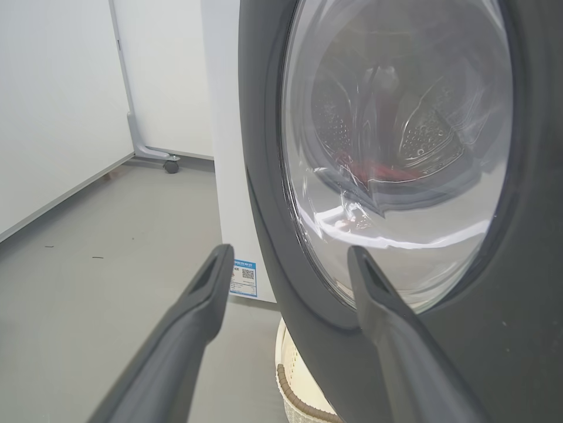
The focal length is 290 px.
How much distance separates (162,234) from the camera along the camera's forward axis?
84.0 cm

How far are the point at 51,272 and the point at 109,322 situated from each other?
9.62 inches

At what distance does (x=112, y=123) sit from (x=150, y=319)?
715 mm

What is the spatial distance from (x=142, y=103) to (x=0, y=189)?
49.5 centimetres

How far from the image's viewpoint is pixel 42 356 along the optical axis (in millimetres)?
527

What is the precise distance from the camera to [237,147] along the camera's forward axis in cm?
43.6

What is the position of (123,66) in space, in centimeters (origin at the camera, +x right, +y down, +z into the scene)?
(-52.8, -48.3, 95.1)

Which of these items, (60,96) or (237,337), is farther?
(60,96)

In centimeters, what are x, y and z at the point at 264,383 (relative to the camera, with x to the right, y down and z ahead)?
(-2.9, 30.4, 50.7)

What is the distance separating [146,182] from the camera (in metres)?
1.069

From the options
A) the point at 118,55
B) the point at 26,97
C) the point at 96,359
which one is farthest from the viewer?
the point at 118,55

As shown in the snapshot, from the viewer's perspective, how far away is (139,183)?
3.503 feet

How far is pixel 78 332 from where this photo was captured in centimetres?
57.4

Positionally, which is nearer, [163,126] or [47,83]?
[47,83]

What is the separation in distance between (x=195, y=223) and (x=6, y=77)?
1.866 feet

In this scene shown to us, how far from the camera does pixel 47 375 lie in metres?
0.501

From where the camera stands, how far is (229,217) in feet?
1.696

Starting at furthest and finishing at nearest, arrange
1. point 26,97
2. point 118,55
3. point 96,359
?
point 118,55 > point 26,97 > point 96,359

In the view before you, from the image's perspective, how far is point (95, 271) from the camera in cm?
71.4

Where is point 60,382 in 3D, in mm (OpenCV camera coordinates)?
(-379, 292, 491)

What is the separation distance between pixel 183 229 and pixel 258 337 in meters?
0.421

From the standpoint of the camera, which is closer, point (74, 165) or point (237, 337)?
point (237, 337)

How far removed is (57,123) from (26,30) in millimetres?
236
